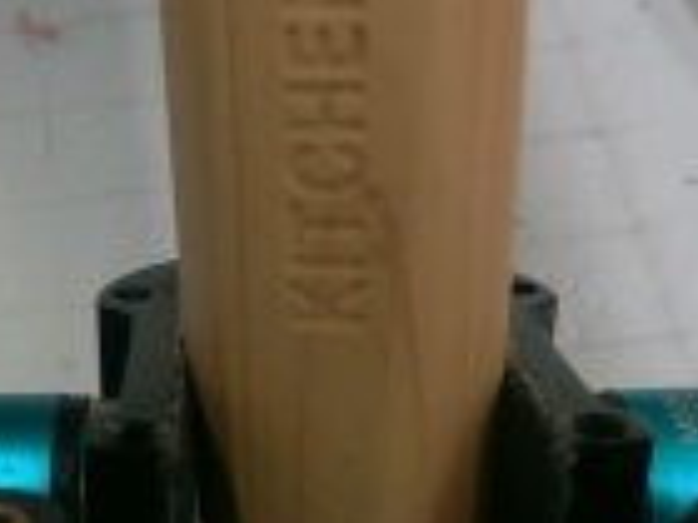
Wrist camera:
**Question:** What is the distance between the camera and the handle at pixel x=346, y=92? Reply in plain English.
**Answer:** The handle at pixel x=346, y=92 has a depth from the camera of 0.070 m.

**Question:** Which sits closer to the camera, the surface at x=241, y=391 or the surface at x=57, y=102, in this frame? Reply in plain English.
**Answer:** Of the surface at x=241, y=391 and the surface at x=57, y=102, the shallower in depth is the surface at x=241, y=391.

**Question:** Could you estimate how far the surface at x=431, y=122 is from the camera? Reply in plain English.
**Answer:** Relative to the camera, the surface at x=431, y=122 sits at a depth of 0.071 m.

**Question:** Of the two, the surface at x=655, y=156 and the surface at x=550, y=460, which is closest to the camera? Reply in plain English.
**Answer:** Of the surface at x=655, y=156 and the surface at x=550, y=460, the one in front from the camera's view is the surface at x=550, y=460.

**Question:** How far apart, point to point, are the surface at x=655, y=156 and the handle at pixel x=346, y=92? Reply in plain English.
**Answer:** From the surface at x=655, y=156 to the handle at pixel x=346, y=92 it is 0.134 m.

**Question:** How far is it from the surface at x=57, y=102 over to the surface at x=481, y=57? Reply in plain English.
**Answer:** Between the surface at x=57, y=102 and the surface at x=481, y=57, the distance is 0.135 m.

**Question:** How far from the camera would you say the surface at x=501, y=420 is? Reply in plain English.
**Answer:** From where the picture was taken, the surface at x=501, y=420 is about 0.082 m away.

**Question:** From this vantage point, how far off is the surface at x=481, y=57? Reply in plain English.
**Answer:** The estimated depth of the surface at x=481, y=57 from the camera is 0.070 m.

